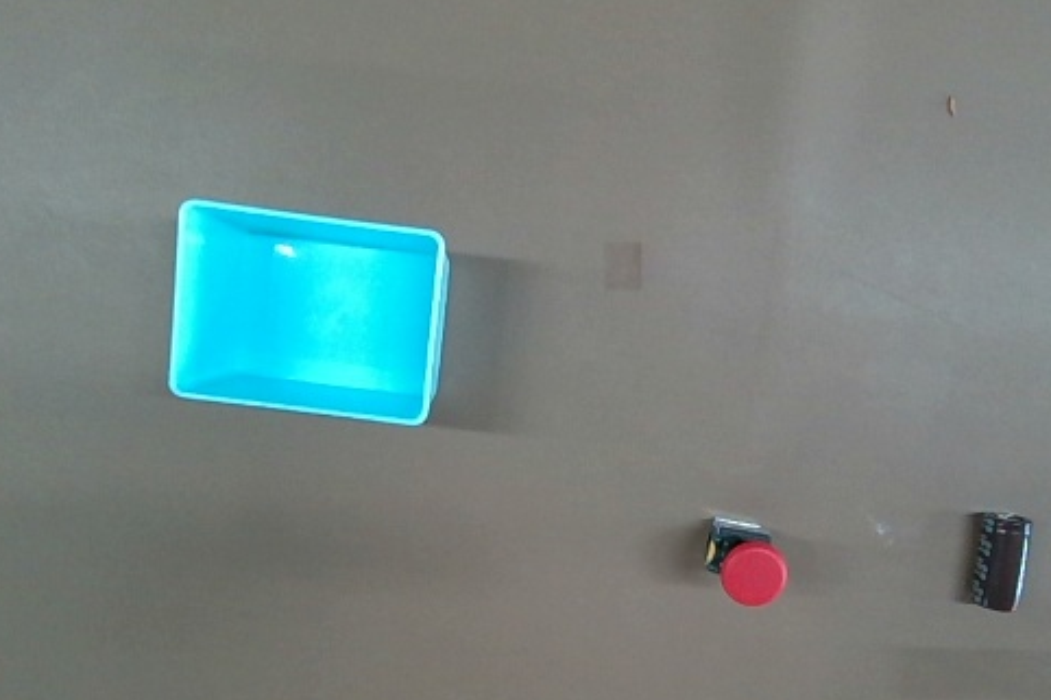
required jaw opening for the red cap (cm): 3.8
